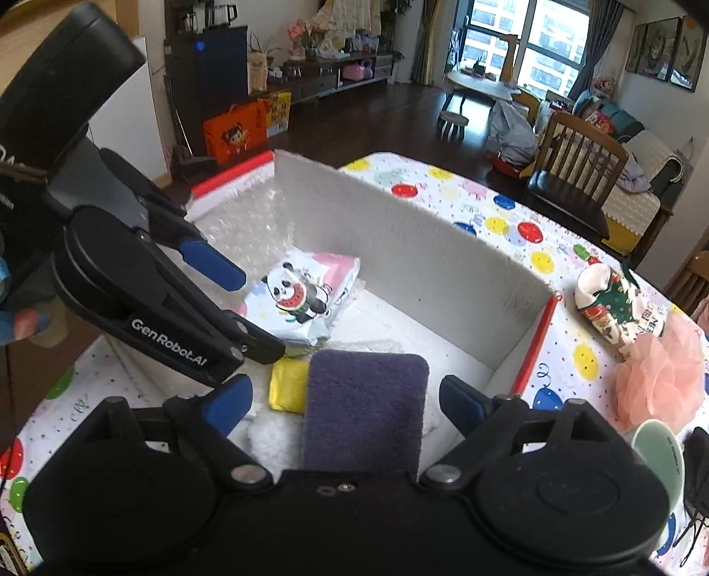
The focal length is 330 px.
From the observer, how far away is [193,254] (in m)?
0.184

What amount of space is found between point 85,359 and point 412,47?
4703 mm

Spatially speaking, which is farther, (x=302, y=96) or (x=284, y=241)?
(x=302, y=96)

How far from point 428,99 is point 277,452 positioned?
158.37 inches

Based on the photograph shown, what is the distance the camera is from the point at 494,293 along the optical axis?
0.756 ft

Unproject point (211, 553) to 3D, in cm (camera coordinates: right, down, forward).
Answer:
(-2.0, 3.7, 3.5)

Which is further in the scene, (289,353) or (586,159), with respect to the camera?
(586,159)

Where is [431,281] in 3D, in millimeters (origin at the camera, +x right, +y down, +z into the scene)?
(68, -18, 265)

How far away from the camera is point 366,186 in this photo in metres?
0.253

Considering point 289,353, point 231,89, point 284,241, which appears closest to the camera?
point 289,353

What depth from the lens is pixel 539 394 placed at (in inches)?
10.24

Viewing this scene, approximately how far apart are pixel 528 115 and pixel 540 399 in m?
4.276

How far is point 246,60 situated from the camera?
163.1 centimetres

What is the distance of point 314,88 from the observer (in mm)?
2423

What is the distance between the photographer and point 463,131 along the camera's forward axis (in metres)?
2.536

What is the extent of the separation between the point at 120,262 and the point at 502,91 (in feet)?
11.476

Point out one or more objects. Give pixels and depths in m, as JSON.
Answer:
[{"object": "yellow sponge", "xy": [288, 386], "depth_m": 0.216}, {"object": "purple-and-green scouring sponge", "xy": [366, 408], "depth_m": 0.178}]

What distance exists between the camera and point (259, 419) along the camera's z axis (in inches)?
8.33
